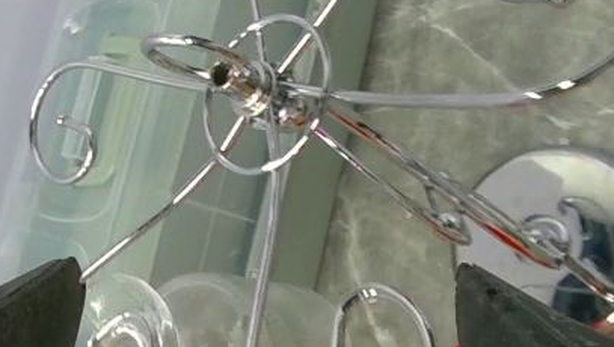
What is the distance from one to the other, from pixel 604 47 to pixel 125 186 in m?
0.361

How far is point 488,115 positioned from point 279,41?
0.177 meters

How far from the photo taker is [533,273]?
451 millimetres

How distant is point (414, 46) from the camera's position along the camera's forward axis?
59.1cm

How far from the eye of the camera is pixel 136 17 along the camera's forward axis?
0.483 meters

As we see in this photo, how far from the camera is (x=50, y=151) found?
512mm

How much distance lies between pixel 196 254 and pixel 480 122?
25.0cm

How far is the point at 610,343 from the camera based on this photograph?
98 millimetres

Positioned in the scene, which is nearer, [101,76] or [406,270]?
[101,76]

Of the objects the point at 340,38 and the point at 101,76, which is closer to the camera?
the point at 101,76

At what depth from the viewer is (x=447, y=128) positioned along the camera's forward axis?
54.9 cm

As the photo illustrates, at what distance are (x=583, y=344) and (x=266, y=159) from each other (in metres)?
0.417

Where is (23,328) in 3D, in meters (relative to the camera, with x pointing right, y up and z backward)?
(-0.052, -0.028, -0.116)

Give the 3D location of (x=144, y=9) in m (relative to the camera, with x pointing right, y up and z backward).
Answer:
(-0.120, 0.120, -0.479)

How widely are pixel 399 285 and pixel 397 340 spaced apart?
4.4cm

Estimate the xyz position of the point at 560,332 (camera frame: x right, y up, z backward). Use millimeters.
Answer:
(39, -25, -101)

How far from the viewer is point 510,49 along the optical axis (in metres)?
0.534

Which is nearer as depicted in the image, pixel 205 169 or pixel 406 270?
pixel 205 169

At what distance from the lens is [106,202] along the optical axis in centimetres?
44.9

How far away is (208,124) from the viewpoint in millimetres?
454
